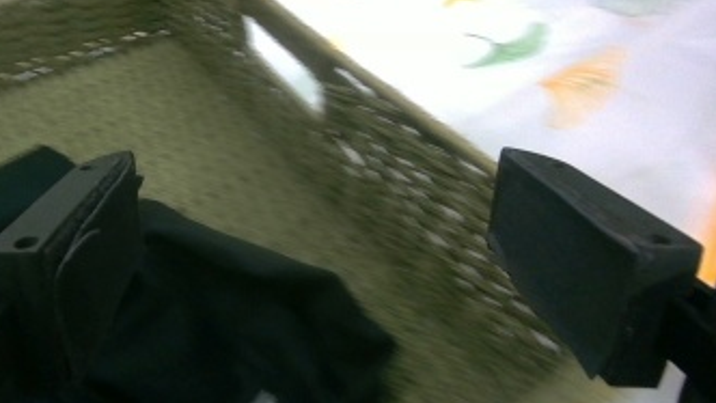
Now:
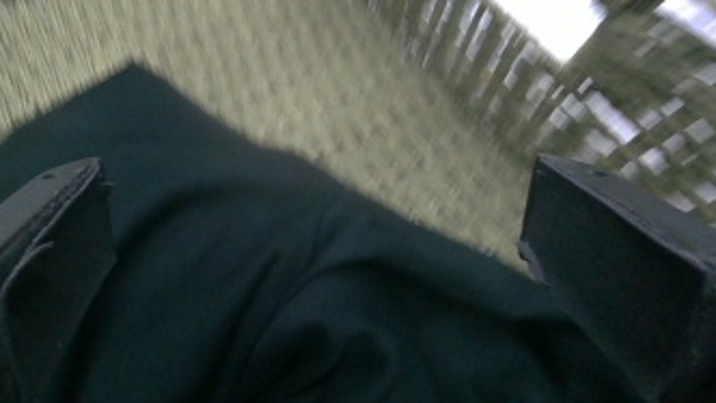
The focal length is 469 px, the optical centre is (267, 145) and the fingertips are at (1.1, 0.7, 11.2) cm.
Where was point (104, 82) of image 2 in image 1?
[20, 160]
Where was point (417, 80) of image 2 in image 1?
[263, 153]
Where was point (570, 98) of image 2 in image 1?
[330, 145]
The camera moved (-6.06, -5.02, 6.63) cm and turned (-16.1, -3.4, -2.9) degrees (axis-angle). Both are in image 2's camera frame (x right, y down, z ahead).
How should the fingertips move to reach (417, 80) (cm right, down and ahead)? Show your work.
In image 1: (263, 153)
Lens distortion: small
With the camera's turn undone = (263, 153) rotated by (16.1, 3.4, 2.9) degrees = (294, 19)
Shift in x = 294 - 417 = -123 px
Pixels from centre = 294 - 267 = 27 px
Depth = (focal length * move right - pixels from centre * move ahead) / shift = (469 * (-6.06) - 27 * 6.63) / (-123) = (-2842.14 - 179.01) / (-123) = -3021.15 / (-123) = 24.6 cm
Right of the camera = (x - centre x) * depth / focal length = (417 - 267) * 24.6 / 469 = 7.9 cm
Down from the camera = (y - centre y) * depth / focal length = (80 - 145) * 24.6 / 469 = -3.4 cm
Offset = (right, down, depth) - fingertips = (7.9, -3.4, 24.6) - (1.1, 0.7, 11.2) = (6.8, -4.1, 13.4) cm
Between the fingers? no
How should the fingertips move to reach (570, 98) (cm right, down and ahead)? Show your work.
In image 1: (330, 145)
Lens distortion: small
With the camera's turn undone = (330, 145) rotated by (16.1, 3.4, 2.9) degrees = (365, 13)
Shift in x = 365 - 570 = -205 px
Pixels from centre = 365 - 267 = 98 px
Depth = (focal length * move right - pixels from centre * move ahead) / shift = (469 * (-6.06) - 98 * 6.63) / (-205) = (-2842.14 - 649.74) / (-205) = -3491.88 / (-205) = 17.0 cm
Right of the camera = (x - centre x) * depth / focal length = (570 - 267) * 17.0 / 469 = 11.0 cm
Down from the camera = (y - centre y) * depth / focal length = (98 - 145) * 17.0 / 469 = -1.7 cm
Offset = (right, down, depth) - fingertips = (11.0, -1.7, 17.0) - (1.1, 0.7, 11.2) = (9.9, -2.4, 5.8) cm
Between the fingers? no
